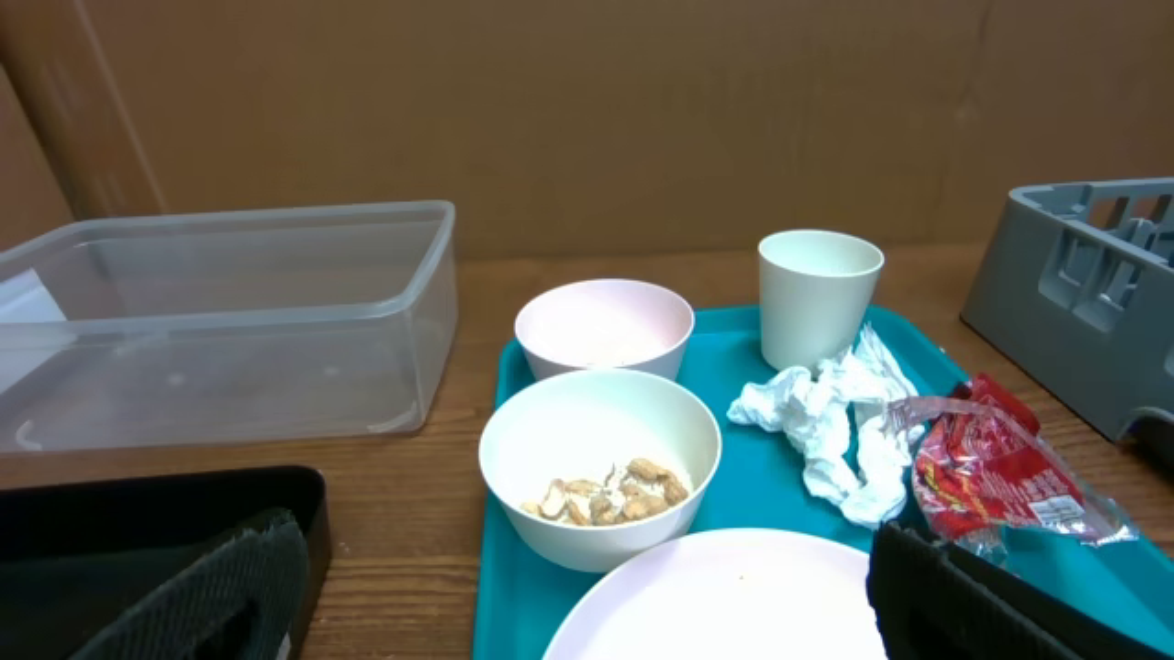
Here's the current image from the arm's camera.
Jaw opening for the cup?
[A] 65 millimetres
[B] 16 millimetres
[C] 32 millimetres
[A] 65 millimetres
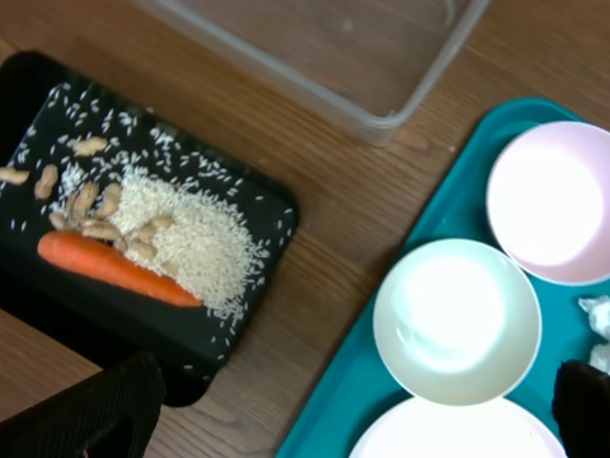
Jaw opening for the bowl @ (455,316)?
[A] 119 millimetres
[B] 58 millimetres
[A] 119 millimetres
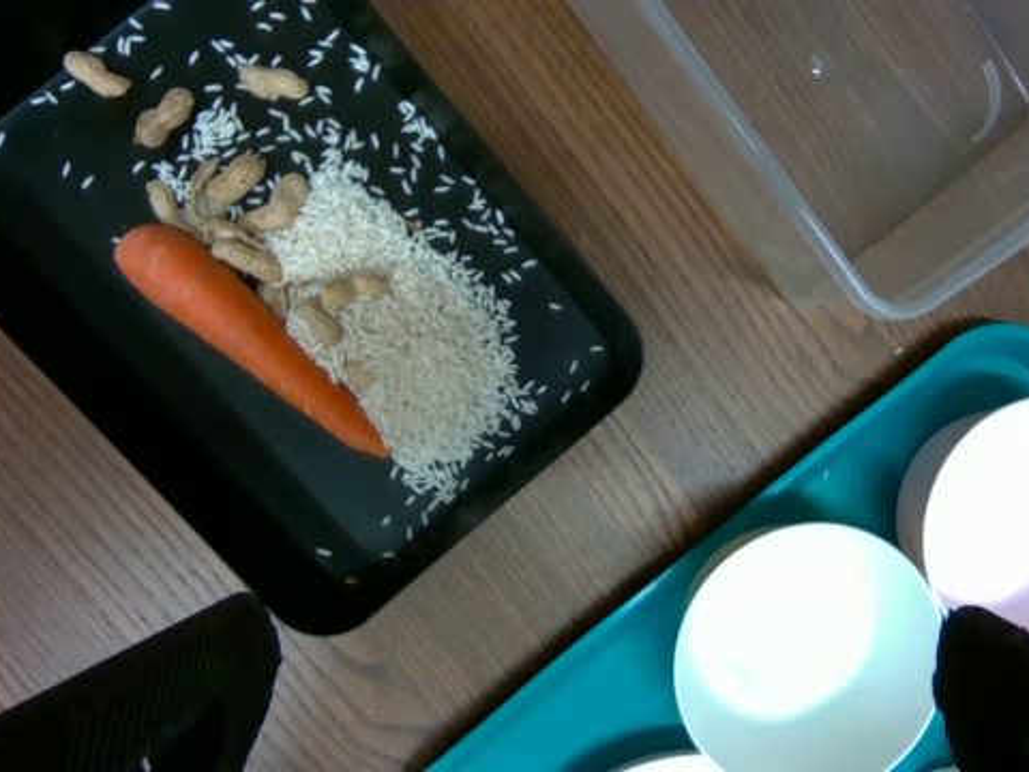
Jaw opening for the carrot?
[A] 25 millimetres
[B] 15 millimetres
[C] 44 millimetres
[A] 25 millimetres
